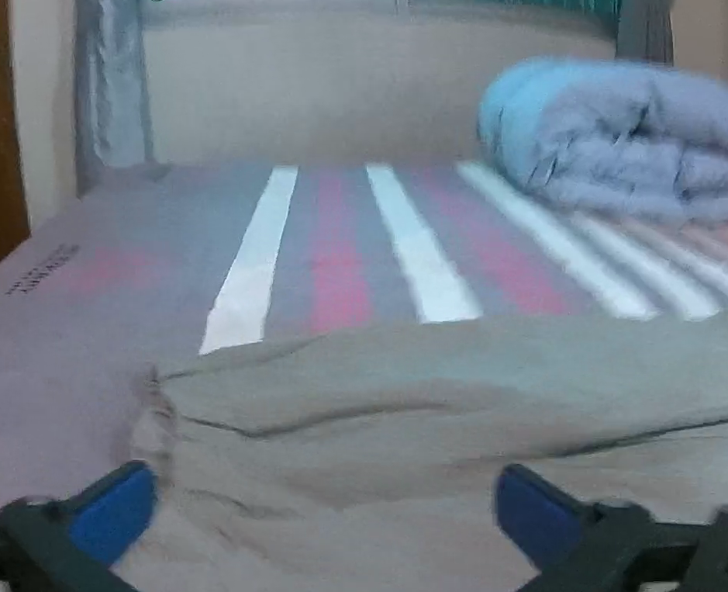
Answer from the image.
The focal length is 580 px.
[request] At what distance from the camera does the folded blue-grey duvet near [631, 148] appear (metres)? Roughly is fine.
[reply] about 0.88 metres
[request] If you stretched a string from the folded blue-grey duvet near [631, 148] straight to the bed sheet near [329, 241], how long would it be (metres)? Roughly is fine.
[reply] about 0.54 metres
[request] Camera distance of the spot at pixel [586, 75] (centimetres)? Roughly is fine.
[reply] about 87 centimetres
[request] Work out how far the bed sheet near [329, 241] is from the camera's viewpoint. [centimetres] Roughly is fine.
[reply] about 76 centimetres
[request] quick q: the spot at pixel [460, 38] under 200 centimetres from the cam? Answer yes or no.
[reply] yes
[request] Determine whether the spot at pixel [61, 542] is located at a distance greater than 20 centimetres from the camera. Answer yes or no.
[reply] no
